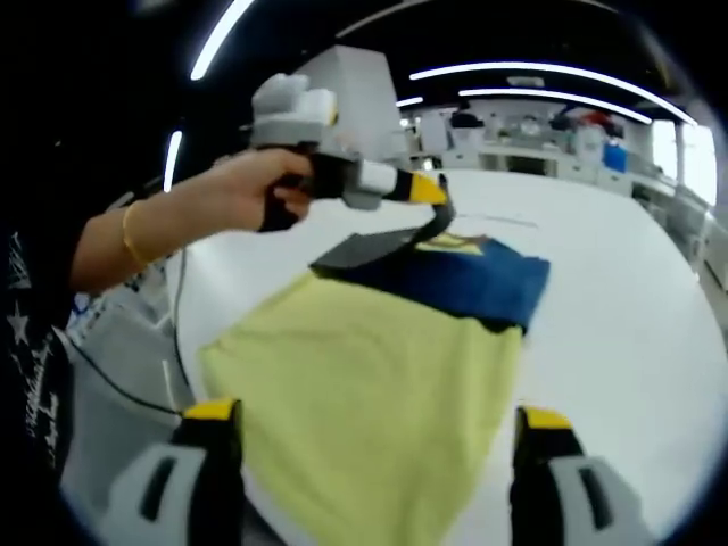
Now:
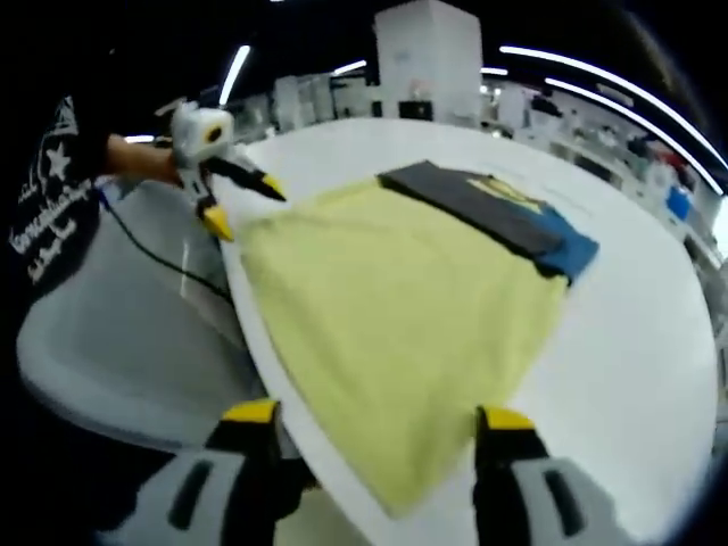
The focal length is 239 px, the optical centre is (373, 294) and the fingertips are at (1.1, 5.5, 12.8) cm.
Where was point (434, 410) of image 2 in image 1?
[402, 509]
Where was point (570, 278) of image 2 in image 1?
[524, 325]
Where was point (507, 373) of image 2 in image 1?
[468, 459]
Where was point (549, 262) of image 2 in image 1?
[497, 315]
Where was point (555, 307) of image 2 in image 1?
[512, 365]
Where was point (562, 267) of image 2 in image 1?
[513, 316]
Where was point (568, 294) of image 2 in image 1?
[524, 342]
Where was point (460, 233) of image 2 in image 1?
[399, 314]
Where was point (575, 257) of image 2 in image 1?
[525, 293]
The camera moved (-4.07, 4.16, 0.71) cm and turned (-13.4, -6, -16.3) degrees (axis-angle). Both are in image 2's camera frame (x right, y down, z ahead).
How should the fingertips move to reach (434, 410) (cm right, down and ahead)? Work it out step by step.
In image 1: (402, 509)
Lens distortion: too large to triangulate
Depth by eye ≈ 12.8 cm
Right of the camera ≈ 3.7 cm
Down from the camera ≈ 6.9 cm
From the fingertips = (right, down, depth) − fingertips = (3.7, 6.9, 12.8) − (1.1, 5.5, 12.8) = (2.6, 1.4, 0.0) cm
Would closing now pinch that exact spot? maybe
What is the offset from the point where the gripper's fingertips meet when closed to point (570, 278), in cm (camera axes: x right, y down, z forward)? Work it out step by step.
In image 1: (524, 325)
Lens distortion: too large to triangulate
Depth by eye ≈ 17.6 cm
Right of the camera ≈ 19.3 cm
Down from the camera ≈ -1.7 cm
From the fingertips = (right, down, depth) − fingertips = (19.3, -1.7, 17.6) − (1.1, 5.5, 12.8) = (18.2, -7.2, 4.8) cm
Would closing now pinch that exact spot? no
